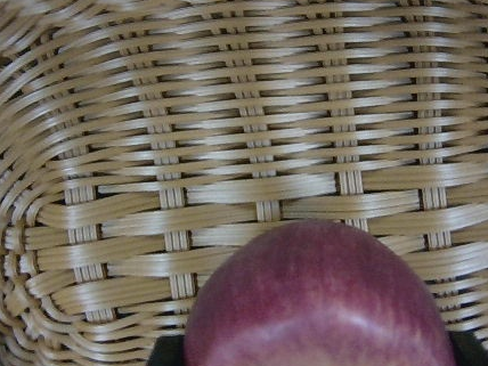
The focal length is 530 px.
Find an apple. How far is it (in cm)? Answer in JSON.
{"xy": [318, 339], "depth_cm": 11.7}
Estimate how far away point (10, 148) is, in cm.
19.2
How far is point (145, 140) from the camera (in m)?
0.189
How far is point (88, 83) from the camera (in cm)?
18.7
